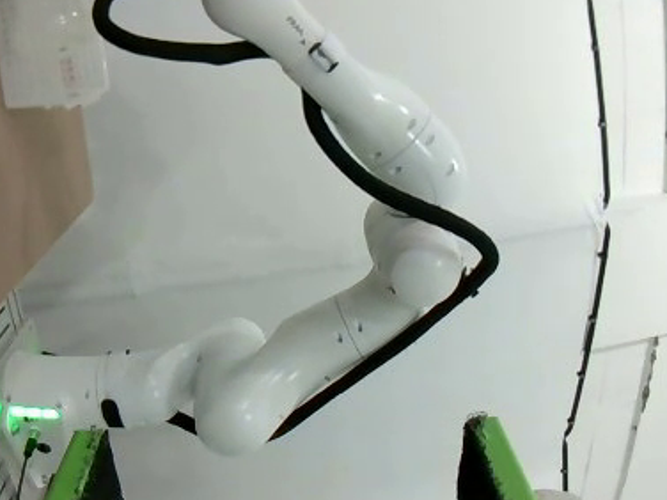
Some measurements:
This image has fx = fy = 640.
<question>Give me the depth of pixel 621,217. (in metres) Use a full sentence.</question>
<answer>Looking through the camera, pixel 621,217 is about 1.70 meters away.</answer>
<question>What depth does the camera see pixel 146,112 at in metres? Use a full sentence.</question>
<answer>From where the picture was taken, pixel 146,112 is about 1.59 meters away.</answer>
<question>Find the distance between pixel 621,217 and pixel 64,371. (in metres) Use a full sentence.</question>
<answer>Measured in 3D, the distance from pixel 621,217 to pixel 64,371 is 1.48 meters.</answer>
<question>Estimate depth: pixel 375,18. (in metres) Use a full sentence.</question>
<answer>Pixel 375,18 lies at roughly 1.47 meters from the camera.</answer>
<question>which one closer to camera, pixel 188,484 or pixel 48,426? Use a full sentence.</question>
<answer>Depth-wise, of pixel 188,484 and pixel 48,426, the nearer is pixel 48,426.</answer>
